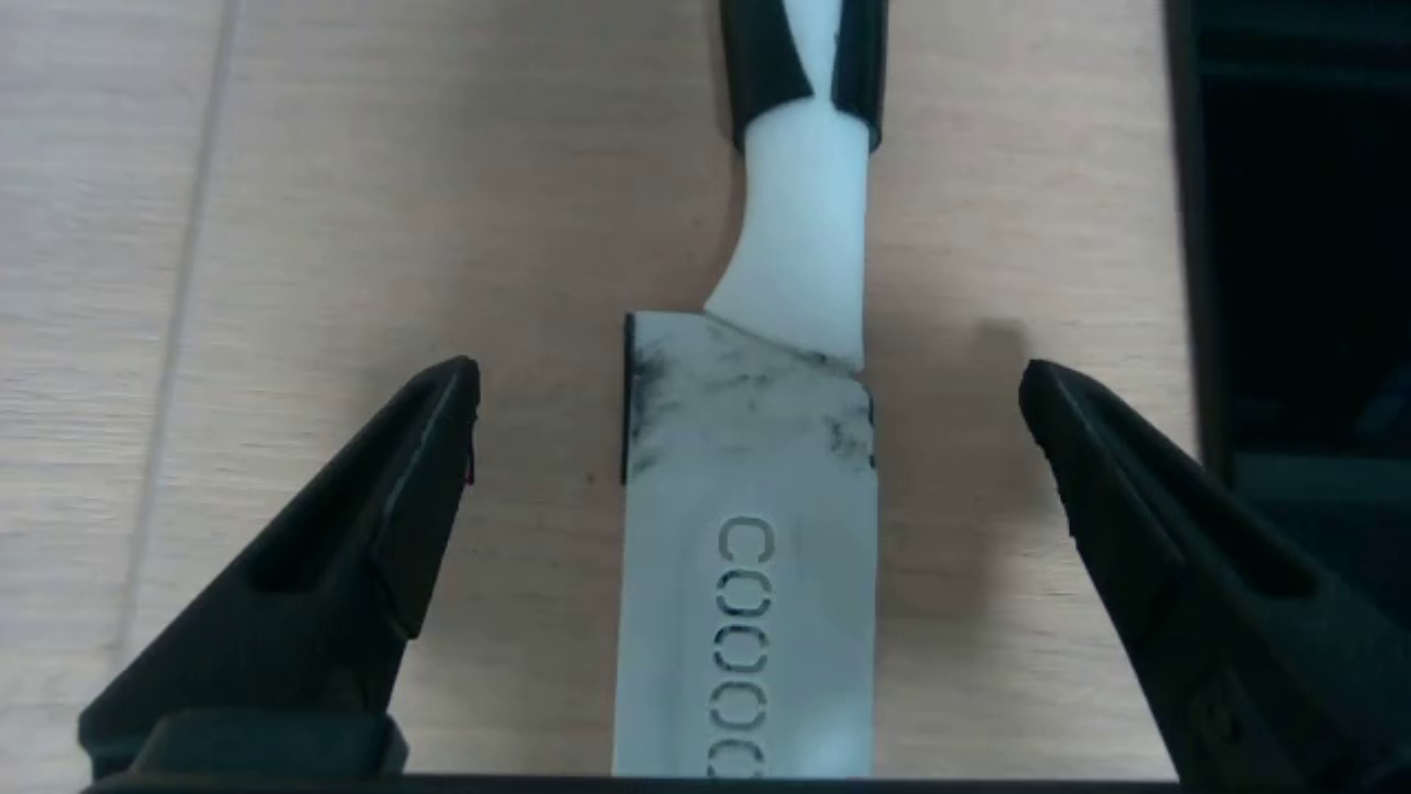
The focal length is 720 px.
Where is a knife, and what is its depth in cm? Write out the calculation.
Location: (708, 720)
Edge pixels: (626, 385), (864, 390)
Span in pixels = sqrt((864 - 626)^2 + (390 - 385)^2) = 238 px
Real span ≈ 4.1 cm
Depth = focal length * real span / span in pixels = 720 * 4.1 / 238 = 12.4 cm
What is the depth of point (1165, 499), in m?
0.09
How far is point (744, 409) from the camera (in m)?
0.12
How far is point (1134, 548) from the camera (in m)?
0.09
